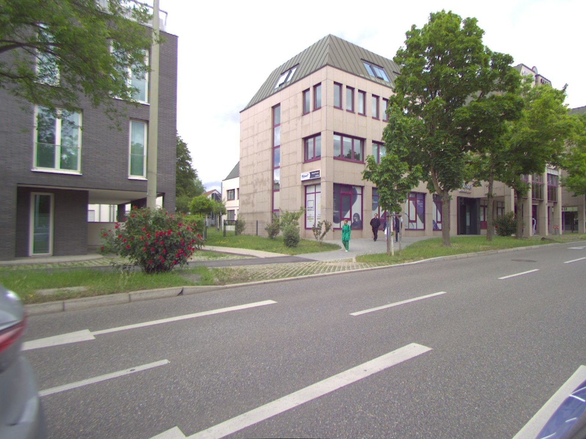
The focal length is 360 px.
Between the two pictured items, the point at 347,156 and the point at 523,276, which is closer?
the point at 523,276

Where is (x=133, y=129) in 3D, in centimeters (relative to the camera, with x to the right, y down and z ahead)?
(-748, -406, 1696)

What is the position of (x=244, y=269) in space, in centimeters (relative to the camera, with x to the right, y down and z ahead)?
(-138, 138, 1030)

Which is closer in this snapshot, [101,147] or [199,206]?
[101,147]

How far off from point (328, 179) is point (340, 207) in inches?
88.7

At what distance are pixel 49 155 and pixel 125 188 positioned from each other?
3.11m

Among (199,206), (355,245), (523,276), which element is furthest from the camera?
(199,206)

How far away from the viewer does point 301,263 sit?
13.1m

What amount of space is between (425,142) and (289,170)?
1102 centimetres

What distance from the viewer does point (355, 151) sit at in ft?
94.2

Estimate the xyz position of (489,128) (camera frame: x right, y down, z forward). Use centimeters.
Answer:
(981, -439, 1823)

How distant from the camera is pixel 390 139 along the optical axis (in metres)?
14.9

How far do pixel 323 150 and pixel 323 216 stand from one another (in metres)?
4.13

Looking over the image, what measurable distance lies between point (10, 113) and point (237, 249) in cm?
1110

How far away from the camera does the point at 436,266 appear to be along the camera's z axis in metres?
11.8

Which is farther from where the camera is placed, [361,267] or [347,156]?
[347,156]

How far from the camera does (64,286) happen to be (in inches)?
277

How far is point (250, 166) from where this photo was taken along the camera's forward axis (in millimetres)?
31654

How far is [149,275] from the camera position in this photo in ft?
25.0

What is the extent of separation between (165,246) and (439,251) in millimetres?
11177

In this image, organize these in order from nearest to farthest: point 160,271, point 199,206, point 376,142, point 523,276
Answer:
point 160,271
point 523,276
point 376,142
point 199,206

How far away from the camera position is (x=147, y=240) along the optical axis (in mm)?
8066

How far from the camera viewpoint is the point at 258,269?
11.0m
